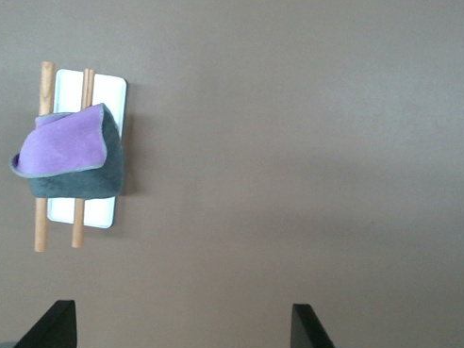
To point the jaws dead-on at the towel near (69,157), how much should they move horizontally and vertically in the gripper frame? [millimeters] 154 millimeters left, then 71 millimeters up
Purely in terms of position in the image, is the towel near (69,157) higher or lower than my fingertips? higher
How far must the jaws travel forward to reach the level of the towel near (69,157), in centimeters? ~27.4 centimeters
